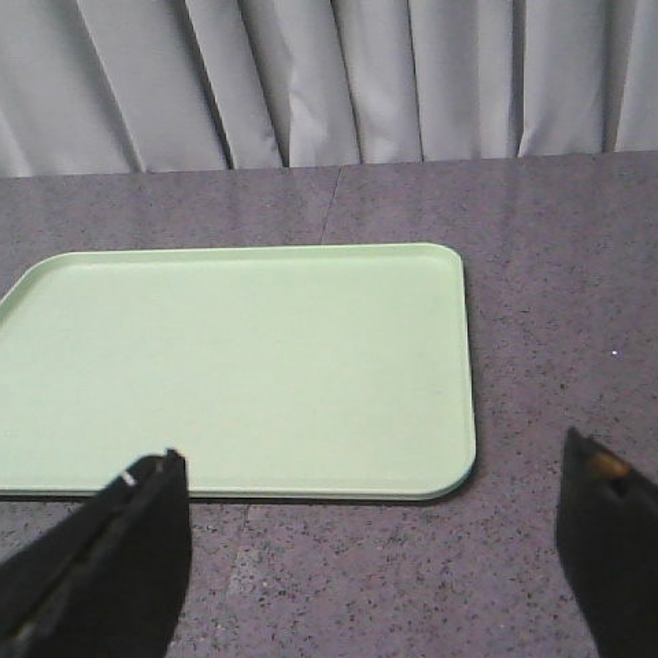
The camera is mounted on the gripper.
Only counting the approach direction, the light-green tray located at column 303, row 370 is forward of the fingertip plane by 325 millimetres.
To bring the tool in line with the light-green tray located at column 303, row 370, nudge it left.
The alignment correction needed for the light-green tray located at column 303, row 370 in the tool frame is 42 millimetres left and 130 millimetres down.
